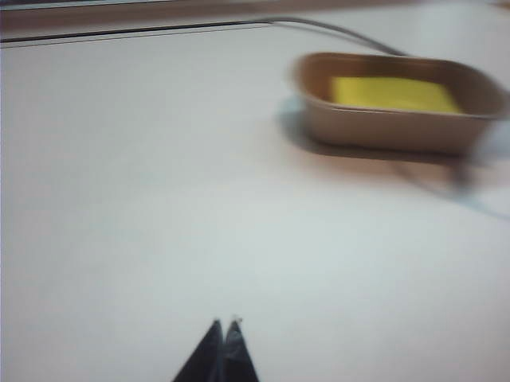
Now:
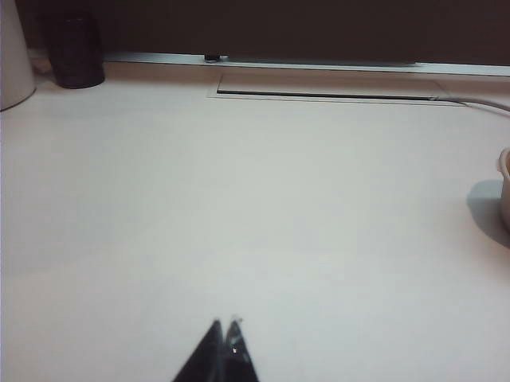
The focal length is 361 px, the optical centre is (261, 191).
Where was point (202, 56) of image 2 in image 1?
out of view
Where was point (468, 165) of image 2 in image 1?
[277, 82]
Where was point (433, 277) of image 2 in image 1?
[243, 200]
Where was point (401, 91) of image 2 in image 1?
[212, 18]
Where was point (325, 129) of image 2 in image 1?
[128, 68]
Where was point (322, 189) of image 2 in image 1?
[125, 135]
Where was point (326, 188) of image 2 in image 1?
[130, 133]
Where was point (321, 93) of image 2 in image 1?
[123, 29]
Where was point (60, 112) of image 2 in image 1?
out of view
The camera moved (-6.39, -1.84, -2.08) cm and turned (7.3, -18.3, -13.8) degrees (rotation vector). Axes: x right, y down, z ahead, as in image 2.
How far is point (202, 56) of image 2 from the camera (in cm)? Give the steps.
Match in image 1: out of view, so can't triangulate
Depth ≈ 65.5 cm
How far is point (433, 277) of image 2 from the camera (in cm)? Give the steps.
Match in image 1: (243, 200)
Lens distortion: small
Without the rotation = (243, 200) rotated by (-7.3, 18.3, 13.8) degrees = (353, 257)
Parallax in x = 353 - 433 = -80 px
Pixels from centre = 353 - 261 = 92 px
Depth = (focal length · move right - pixels from centre · move ahead) / parallax = (361 · (-6.39) - 92 · (-2.08)) / (-80) = (-2306.79 - (-191.36)) / (-80) = -2115.43 / (-80) = 26.4 cm
